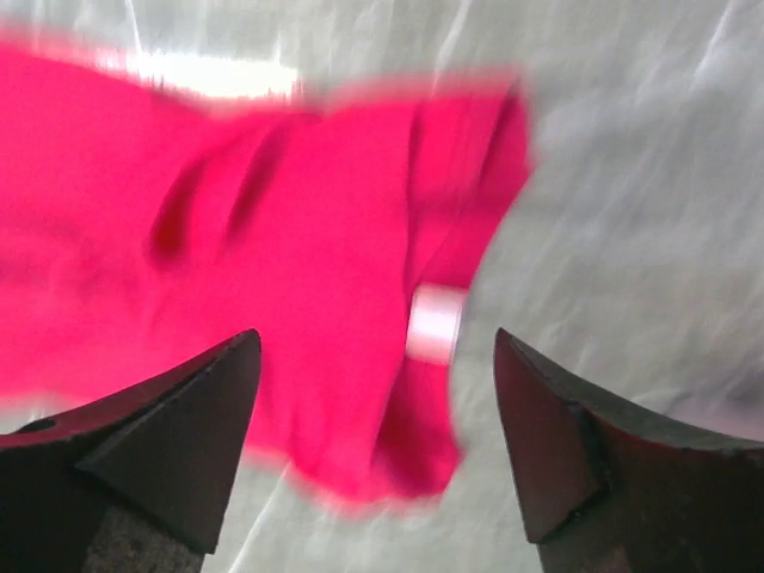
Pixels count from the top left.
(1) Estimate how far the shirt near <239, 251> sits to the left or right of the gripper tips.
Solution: left by 7.8 centimeters
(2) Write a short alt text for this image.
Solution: Gripper above crumpled red fabric
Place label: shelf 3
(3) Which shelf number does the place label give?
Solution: Shelf 3
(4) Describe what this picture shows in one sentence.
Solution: A blurry piece of bright pinkish-red fabric with a small white tag-like patch lies on a grey surface, with two dark gripper fingers in the lower corners.
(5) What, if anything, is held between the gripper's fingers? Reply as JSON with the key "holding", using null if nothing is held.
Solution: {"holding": null}
